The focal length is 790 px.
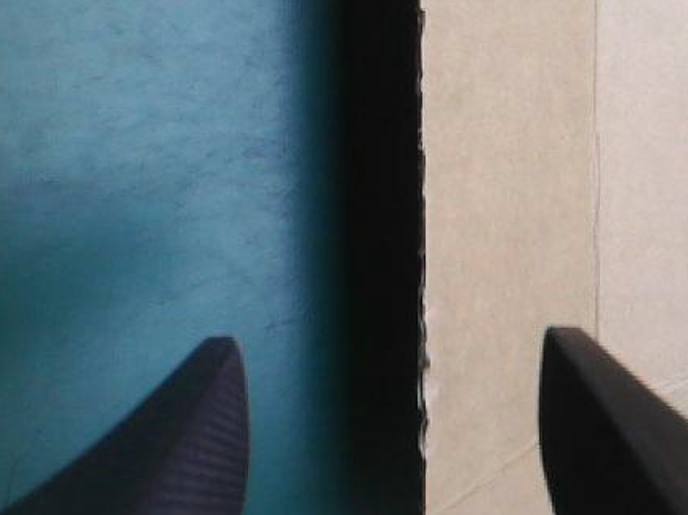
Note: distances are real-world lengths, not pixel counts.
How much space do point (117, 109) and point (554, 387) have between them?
0.120 m

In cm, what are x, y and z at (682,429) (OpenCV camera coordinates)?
(3.7, 1.9, 8.7)

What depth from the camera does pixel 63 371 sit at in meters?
0.185

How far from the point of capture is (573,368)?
0.101 m

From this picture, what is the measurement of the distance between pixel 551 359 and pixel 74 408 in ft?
0.394

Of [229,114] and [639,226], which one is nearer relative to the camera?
[229,114]

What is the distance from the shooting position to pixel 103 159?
0.183 m

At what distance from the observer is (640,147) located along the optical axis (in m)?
0.270

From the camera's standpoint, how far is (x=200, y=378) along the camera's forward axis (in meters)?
0.104

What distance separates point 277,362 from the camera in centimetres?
21.8

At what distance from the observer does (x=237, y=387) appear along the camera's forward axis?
114 mm

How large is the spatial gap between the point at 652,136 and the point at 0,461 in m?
0.221

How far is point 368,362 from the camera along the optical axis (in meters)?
0.227

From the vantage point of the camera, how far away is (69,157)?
0.588 ft

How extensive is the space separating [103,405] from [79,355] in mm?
13

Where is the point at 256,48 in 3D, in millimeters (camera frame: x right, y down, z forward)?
(-22, -53, 197)

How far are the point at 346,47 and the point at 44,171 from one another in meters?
0.082

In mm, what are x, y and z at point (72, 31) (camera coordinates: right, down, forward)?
(-60, -50, 176)

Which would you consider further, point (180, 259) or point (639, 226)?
point (639, 226)

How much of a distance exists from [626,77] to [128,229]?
173 millimetres
